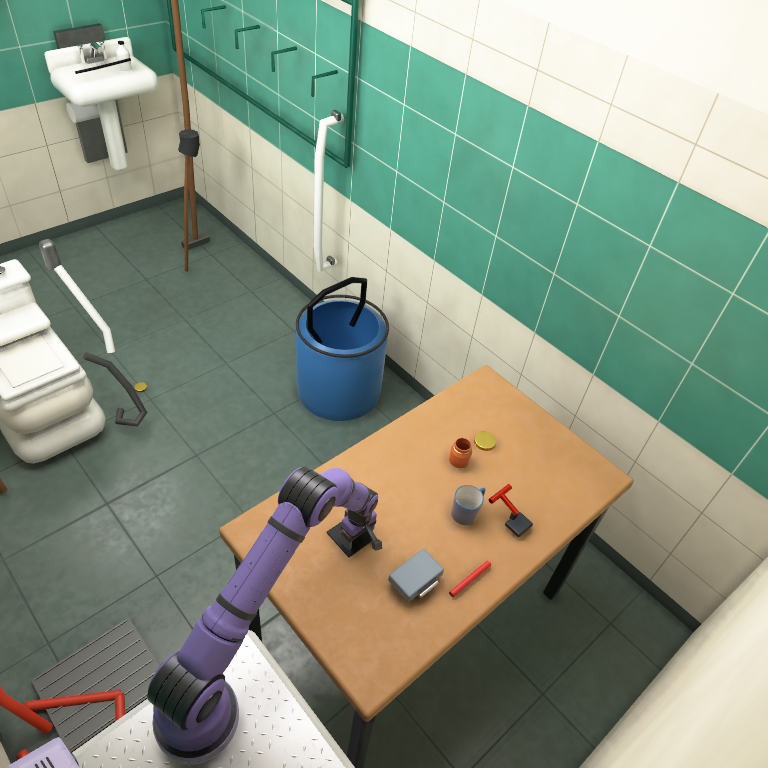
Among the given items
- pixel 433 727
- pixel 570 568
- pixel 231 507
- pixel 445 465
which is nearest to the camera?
pixel 445 465

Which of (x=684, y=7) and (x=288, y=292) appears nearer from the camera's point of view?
(x=684, y=7)

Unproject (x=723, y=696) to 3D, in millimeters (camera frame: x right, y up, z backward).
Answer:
(418, -384, -831)

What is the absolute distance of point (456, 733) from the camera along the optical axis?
2.487m

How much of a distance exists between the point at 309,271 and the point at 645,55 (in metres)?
2.374

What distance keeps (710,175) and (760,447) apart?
90.1 centimetres

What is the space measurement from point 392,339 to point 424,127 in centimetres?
119.5

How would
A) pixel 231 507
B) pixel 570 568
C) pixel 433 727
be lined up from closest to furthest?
pixel 433 727
pixel 570 568
pixel 231 507

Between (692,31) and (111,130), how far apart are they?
3.217 m

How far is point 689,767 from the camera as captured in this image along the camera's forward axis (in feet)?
2.204

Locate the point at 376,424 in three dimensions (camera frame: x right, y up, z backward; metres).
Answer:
(-0.039, -0.209, -3.484)

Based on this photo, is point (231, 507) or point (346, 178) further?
point (346, 178)

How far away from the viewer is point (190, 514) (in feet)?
9.919

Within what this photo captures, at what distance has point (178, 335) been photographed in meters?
3.810

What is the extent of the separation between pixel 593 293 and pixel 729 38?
912 millimetres

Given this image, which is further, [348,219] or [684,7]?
[348,219]

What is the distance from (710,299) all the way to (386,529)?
1.246m

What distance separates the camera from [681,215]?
6.823ft

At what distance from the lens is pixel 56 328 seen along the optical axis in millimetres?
3763

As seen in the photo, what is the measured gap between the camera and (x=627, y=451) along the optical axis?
268.4 centimetres

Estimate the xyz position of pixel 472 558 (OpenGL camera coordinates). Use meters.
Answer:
(0.266, -0.525, -2.035)

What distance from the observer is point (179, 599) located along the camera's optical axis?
9.013 ft

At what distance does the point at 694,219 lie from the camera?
80.85 inches
